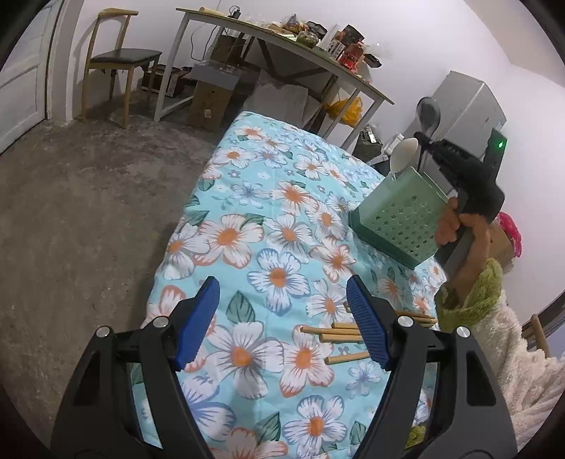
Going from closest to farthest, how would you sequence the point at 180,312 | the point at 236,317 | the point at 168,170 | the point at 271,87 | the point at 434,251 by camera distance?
the point at 180,312
the point at 236,317
the point at 434,251
the point at 168,170
the point at 271,87

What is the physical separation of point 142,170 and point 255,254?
89.9 centimetres

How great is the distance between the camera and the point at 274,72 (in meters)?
1.58

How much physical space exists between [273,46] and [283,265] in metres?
2.00

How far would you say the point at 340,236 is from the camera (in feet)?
0.96

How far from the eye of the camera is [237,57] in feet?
4.90

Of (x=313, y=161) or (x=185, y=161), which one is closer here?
(x=313, y=161)

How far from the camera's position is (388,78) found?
1.70 meters

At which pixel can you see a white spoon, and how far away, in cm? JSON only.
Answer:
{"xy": [403, 159], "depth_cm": 25.0}

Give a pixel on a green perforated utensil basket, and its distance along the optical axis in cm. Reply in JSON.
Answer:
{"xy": [399, 219], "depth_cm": 30.4}

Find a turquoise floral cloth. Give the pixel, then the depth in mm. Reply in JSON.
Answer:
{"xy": [268, 219], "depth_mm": 243}

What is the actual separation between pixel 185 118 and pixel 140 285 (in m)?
1.16

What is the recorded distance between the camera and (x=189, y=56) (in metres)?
1.32

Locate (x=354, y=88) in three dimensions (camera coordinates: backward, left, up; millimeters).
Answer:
(-1842, -734, 1412)

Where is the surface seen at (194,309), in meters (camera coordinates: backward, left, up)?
(-0.081, 0.038, -0.036)

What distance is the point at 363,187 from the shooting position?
45.7cm

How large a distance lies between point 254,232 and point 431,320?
341mm

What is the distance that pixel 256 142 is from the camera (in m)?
0.37

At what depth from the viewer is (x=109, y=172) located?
707 millimetres

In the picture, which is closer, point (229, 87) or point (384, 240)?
point (384, 240)
